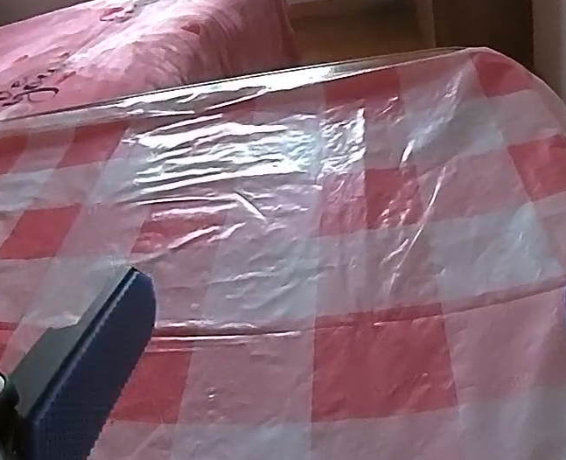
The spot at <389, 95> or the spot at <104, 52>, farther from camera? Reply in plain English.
The spot at <104, 52> sits farther back.
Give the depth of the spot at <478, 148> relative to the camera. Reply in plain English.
Around 307mm.
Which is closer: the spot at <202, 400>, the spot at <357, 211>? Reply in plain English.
The spot at <202, 400>, by the look of it.
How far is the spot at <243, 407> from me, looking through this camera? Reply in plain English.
Estimated at 215mm.
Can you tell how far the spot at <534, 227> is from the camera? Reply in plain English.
It's roughly 246mm from the lens.
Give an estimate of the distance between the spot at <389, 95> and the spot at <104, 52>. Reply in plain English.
About 813mm, straight-line.
